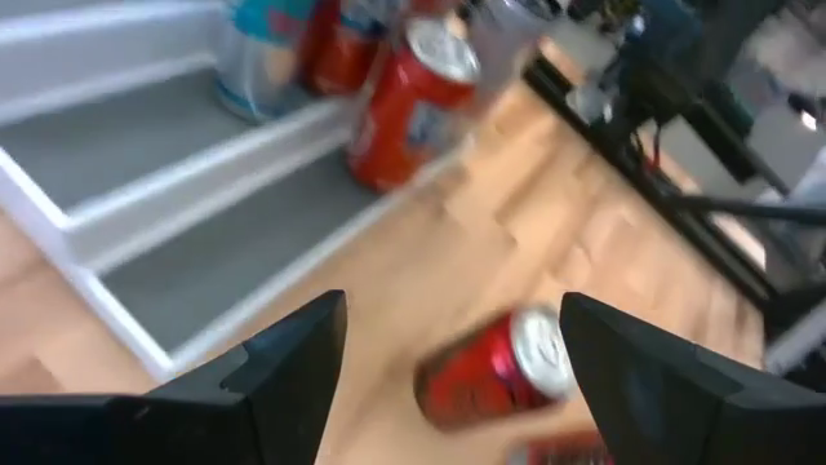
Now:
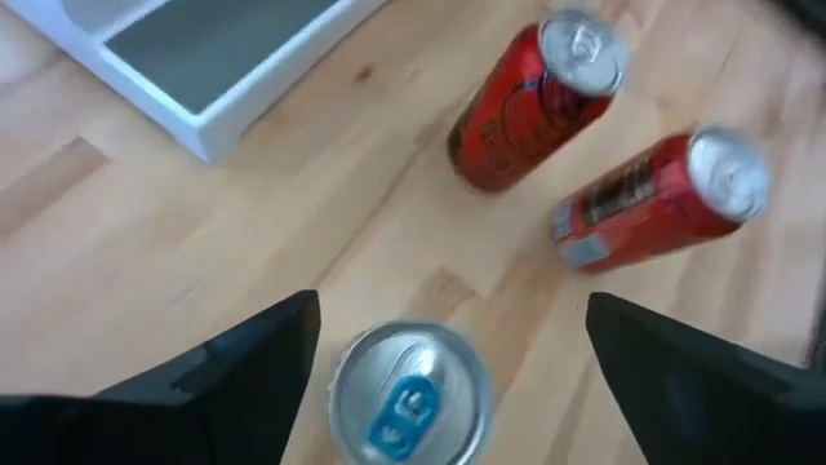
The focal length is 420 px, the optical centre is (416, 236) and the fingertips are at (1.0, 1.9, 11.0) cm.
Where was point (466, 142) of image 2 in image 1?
[434, 391]
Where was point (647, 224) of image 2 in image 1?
out of view
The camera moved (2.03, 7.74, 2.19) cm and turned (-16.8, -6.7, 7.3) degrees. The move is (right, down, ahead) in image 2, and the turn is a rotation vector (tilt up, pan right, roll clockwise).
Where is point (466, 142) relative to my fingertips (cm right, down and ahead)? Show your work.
Same point in image 1: (434, 391)
Lens distortion: small
Without the rotation = (434, 391) rotated by (16.8, 6.7, -7.3) degrees = (492, 256)
Parallax in y = 256 - 142 = 114 px
Pixels from centre = 256 - 236 = 20 px
Depth = (focal length * move down - pixels from centre * move ahead) / parallax = (420 * 7.74 - 20 * 2.19) / 114 = (3250.8 - 43.8) / 114 = 3207 / 114 = 28.1 cm
Right of the camera = (x - centre x) * depth / focal length = (466 - 416) * 28.1 / 420 = 3.3 cm
Down from the camera = (y - centre y) * depth / focal length = (142 - 236) * 28.1 / 420 = -6.3 cm
Offset = (right, down, depth) - fingertips = (3.3, -6.3, 28.1) - (1.0, 1.9, 11.0) = (2.3, -8.2, 17.1) cm
If I closed now, would that point be between the fingertips? no
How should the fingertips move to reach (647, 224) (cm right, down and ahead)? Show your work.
Same point in image 1: out of view, so can't triangulate
Depth by eye ~ 24.1 cm
Right of the camera = (x - centre x) * depth / focal length = (647 - 416) * 24.1 / 420 = 13.3 cm
Down from the camera = (y - centre y) * depth / focal length = (224 - 236) * 24.1 / 420 = -0.7 cm
Offset = (right, down, depth) - fingertips = (13.3, -0.7, 24.1) - (1.0, 1.9, 11.0) = (12.3, -2.6, 13.1) cm
If I closed now, would that point be between the fingertips? no
